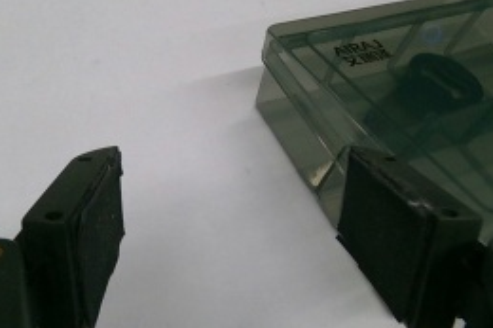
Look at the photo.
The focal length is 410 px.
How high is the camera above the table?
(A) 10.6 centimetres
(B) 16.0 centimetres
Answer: B
